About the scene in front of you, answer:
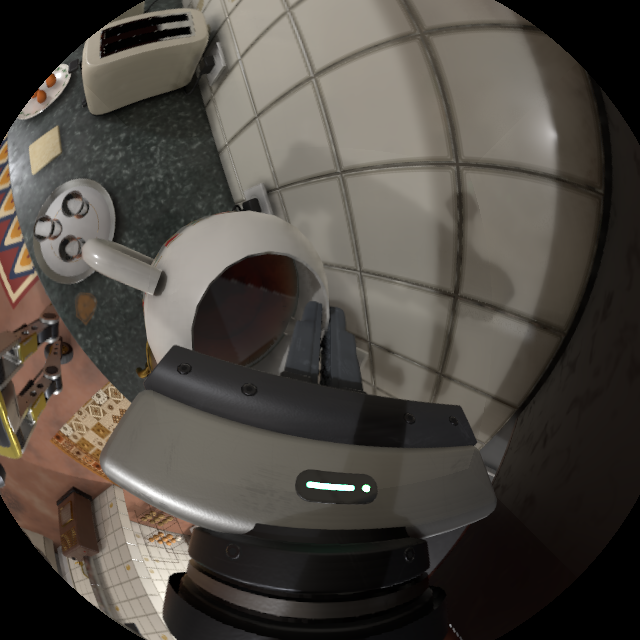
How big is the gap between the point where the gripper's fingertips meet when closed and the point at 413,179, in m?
0.180

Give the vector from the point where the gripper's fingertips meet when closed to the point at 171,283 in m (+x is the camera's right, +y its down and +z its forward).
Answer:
(-0.066, -0.013, -0.073)

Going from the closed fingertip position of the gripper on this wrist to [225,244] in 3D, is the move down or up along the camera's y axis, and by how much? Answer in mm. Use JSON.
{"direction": "up", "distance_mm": 30}

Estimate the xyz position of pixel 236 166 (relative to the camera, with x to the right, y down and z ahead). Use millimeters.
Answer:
(-190, -349, 390)

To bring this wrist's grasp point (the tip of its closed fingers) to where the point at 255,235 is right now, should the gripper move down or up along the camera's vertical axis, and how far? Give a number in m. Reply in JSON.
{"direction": "up", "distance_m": 0.037}

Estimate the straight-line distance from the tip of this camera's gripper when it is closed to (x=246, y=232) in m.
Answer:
0.080

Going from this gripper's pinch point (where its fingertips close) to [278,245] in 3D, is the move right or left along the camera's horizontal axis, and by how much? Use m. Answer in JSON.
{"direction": "left", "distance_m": 0.021}

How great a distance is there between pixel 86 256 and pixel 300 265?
0.143 meters

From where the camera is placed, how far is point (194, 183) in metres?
0.396

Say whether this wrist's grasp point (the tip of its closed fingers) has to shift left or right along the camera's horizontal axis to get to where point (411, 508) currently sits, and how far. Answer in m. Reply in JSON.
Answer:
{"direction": "right", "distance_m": 0.020}

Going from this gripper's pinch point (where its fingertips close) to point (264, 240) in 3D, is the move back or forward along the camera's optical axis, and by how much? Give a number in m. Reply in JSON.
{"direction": "back", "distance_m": 0.059}

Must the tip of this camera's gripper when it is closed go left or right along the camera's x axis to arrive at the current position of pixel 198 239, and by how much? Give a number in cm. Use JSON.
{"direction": "left", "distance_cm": 5.6}

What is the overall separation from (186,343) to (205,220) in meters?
0.061

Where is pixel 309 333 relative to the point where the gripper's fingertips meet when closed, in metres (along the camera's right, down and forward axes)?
(-0.007, 0.009, -0.042)

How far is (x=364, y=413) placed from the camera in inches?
2.38

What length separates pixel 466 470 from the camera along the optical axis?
1.78 inches

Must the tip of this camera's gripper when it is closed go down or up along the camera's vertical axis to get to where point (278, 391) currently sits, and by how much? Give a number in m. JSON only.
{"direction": "down", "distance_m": 0.023}

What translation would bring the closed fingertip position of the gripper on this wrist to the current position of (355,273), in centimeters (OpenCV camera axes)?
(5.5, -7.2, 19.0)

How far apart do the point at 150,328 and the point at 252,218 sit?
0.074 m

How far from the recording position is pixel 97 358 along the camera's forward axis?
1.103ft
